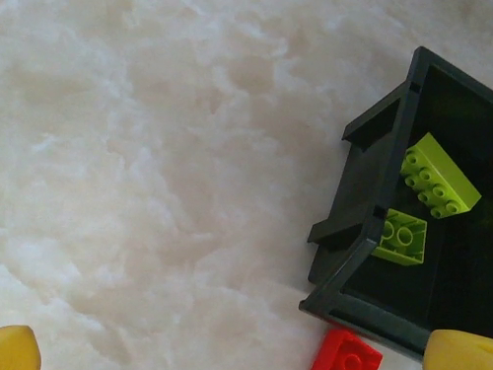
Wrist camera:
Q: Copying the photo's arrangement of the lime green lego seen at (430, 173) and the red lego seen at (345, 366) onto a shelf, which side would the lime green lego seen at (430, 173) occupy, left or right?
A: right
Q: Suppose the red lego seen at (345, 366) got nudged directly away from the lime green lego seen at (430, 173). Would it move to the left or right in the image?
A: left
